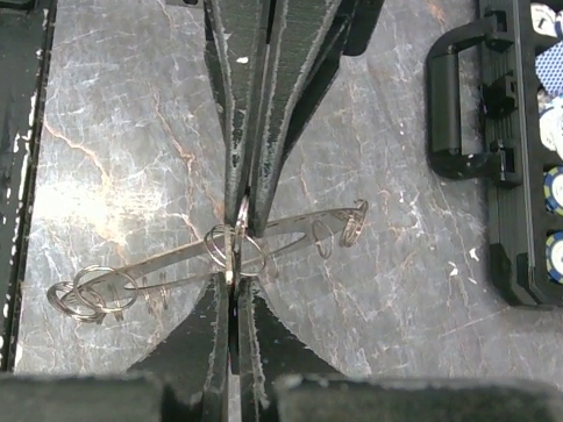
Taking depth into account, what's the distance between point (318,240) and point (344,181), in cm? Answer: 6
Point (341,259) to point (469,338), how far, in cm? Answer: 12
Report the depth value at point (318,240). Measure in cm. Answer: 39
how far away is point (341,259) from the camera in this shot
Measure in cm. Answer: 40
